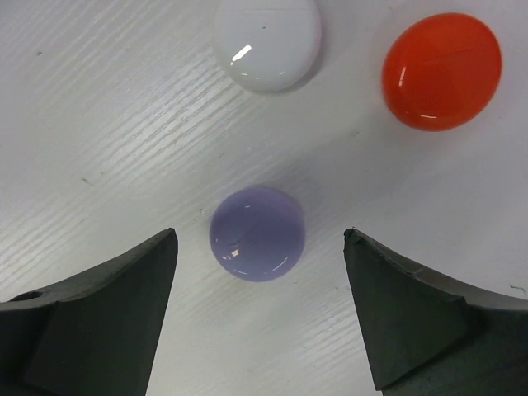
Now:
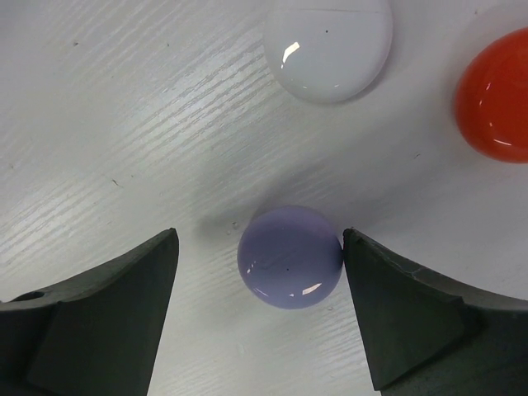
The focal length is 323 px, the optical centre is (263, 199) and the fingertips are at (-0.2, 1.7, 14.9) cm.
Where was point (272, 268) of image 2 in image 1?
[241, 243]
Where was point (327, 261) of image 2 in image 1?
[291, 235]
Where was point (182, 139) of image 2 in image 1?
[146, 135]
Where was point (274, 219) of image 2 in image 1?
[238, 200]
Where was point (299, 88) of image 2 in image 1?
[248, 80]
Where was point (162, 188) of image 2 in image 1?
[131, 182]
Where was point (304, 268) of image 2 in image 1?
[270, 242]
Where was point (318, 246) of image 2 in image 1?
[281, 220]
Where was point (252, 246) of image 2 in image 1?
[221, 225]
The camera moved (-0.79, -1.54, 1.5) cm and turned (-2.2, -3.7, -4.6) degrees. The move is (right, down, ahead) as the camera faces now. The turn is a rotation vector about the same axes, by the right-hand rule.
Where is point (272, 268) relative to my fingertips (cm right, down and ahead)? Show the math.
Same point in image 1: (241, 243)
Lens distortion: small
Without the rotation = (241, 243) rotated by (2.2, 3.7, 4.6) degrees = (259, 229)
Shift in y = 229 - 268 = -39 px
Pixels from centre = 229 - 199 = 30 px
Depth = (focal length * move down - pixels from centre * move ahead) / shift = (323 * (-1.54) - 30 * 1.5) / (-39) = (-497.42 - 45) / (-39) = -542.42 / (-39) = 13.9 cm
Right of the camera = (x - centre x) * depth / focal length = (272 - 263) * 13.9 / 323 = 0.4 cm
Down from the camera = (y - centre y) * depth / focal length = (268 - 199) * 13.9 / 323 = 3.0 cm
From the fingertips = (right, down, depth) - fingertips = (0.4, 3.0, 13.9) - (-0.2, 1.7, 14.9) = (0.6, 1.3, -1.0) cm
Would the fingertips close on that exact spot? yes
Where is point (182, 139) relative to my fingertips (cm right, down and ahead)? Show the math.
Same point in image 1: (146, 135)
Lens distortion: small
Without the rotation = (146, 135) rotated by (2.2, 3.7, 4.6) degrees = (174, 115)
Shift in y = 115 - 139 = -24 px
Pixels from centre = 115 - 199 = -84 px
Depth = (focal length * move down - pixels from centre * move ahead) / shift = (323 * (-1.54) - (-84) * 1.5) / (-24) = (-497.42 - (-126)) / (-24) = -371.42 / (-24) = 15.5 cm
Right of the camera = (x - centre x) * depth / focal length = (182 - 263) * 15.5 / 323 = -3.9 cm
Down from the camera = (y - centre y) * depth / focal length = (139 - 199) * 15.5 / 323 = -2.9 cm
From the fingertips = (right, down, depth) - fingertips = (-3.9, -2.9, 15.5) - (-0.2, 1.7, 14.9) = (-3.7, -4.6, 0.6) cm
Would the fingertips close on that exact spot? no
